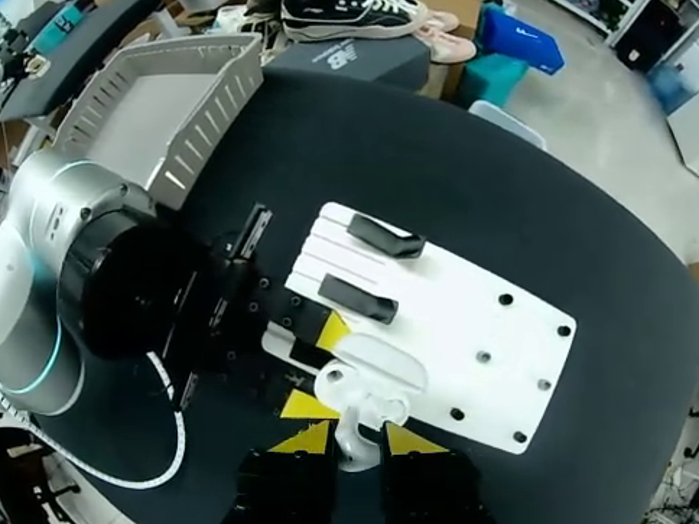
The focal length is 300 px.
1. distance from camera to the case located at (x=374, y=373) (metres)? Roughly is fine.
0.14 metres
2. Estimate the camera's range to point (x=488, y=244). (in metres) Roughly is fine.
0.29 metres
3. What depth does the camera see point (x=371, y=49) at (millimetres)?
514 millimetres
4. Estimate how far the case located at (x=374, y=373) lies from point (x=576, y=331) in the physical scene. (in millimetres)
276 millimetres
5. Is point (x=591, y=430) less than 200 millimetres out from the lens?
no
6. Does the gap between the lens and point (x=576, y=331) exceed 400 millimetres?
no
